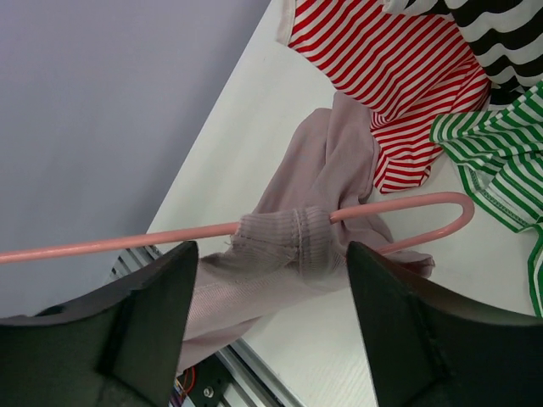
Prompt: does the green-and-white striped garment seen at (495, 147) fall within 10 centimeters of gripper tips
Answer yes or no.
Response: no

